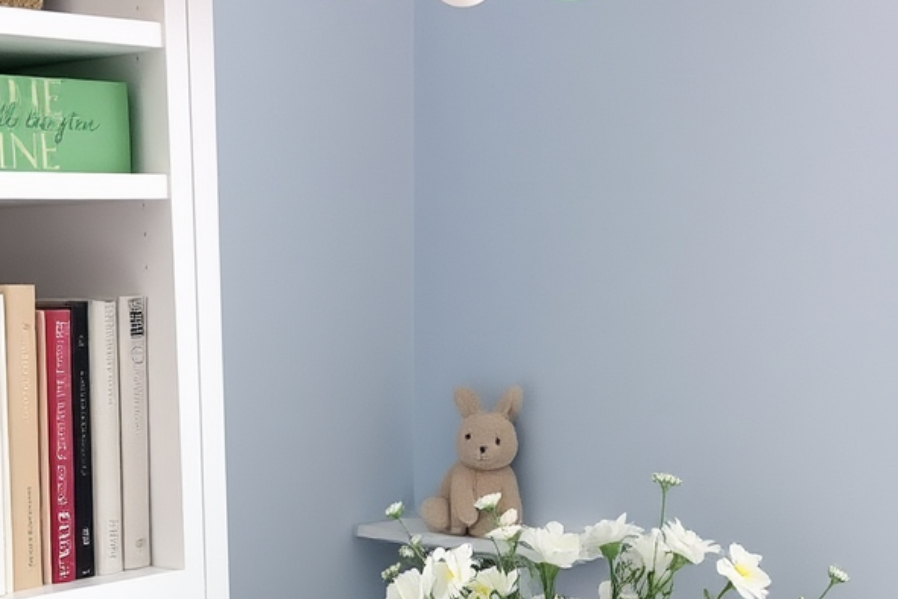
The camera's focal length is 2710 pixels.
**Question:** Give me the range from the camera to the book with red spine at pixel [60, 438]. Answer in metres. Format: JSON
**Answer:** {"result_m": 2.182}

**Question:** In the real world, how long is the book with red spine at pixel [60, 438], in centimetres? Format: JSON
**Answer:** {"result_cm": 22.0}

